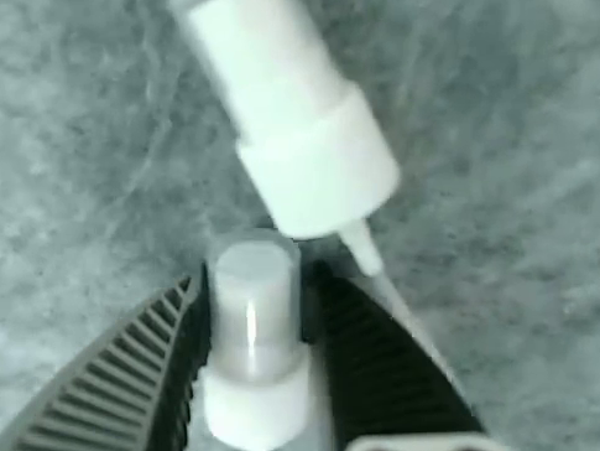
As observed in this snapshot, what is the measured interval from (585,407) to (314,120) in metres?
0.113

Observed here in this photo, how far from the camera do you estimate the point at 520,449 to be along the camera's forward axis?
15.6 cm

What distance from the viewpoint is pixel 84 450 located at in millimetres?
78

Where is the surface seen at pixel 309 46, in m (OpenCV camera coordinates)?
(0.001, -0.026, 0.083)

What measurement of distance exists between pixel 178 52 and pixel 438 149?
50mm

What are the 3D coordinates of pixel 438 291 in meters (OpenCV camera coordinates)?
(0.030, 0.015, 0.124)

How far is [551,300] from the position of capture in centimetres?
12.7

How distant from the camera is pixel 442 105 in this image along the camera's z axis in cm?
10.1

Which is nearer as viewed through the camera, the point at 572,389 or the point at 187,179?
the point at 187,179

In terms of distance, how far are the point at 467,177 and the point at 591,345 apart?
58 mm

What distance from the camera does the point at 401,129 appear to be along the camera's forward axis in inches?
4.05

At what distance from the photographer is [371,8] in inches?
3.55

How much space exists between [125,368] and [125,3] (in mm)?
59

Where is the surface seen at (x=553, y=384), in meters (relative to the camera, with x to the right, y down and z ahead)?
(0.062, 0.039, 0.142)

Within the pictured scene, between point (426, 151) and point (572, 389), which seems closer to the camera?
point (426, 151)

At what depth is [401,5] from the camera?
0.091 meters

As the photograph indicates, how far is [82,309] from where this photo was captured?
11.9 centimetres

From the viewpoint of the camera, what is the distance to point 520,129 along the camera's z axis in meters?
0.104

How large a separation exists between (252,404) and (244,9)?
0.253 ft

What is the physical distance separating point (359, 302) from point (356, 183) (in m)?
0.031
